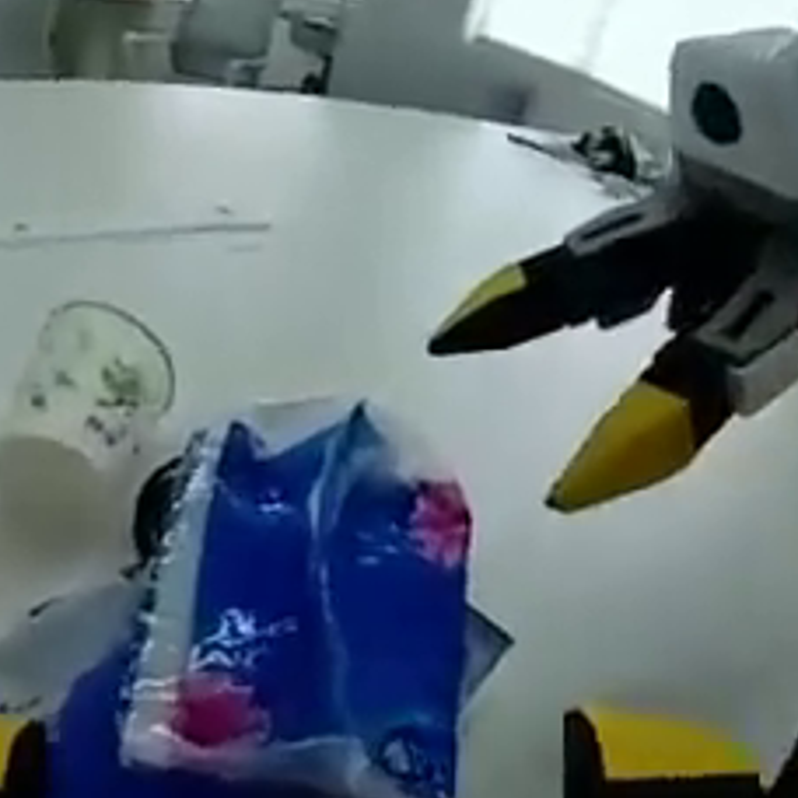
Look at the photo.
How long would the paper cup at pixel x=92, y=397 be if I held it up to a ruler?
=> ~96 mm
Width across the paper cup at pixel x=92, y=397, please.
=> ~59 mm
